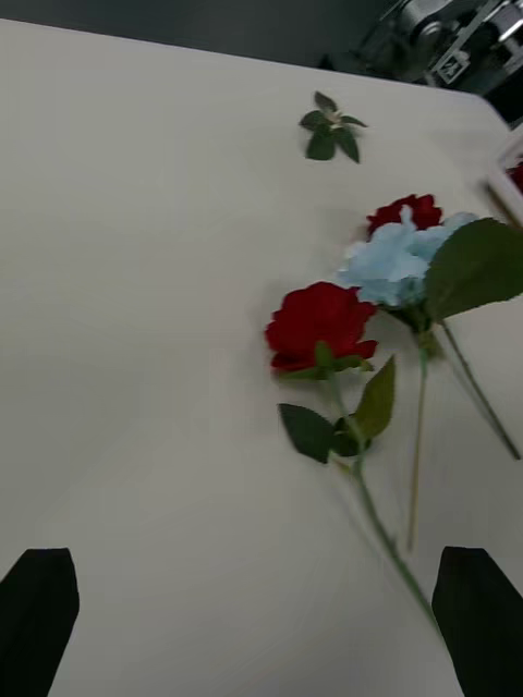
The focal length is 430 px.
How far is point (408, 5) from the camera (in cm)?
176.4
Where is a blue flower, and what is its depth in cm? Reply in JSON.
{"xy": [394, 265], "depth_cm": 36.7}
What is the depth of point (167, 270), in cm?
34.5
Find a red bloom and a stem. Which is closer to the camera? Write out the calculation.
Red bloom: at (294, 332), depth ~ 32.5 cm
Stem: at (498, 427), depth ~ 46.1 cm
Compare the depths: 32.5 < 46.1
Answer: red bloom
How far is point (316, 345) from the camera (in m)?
0.316
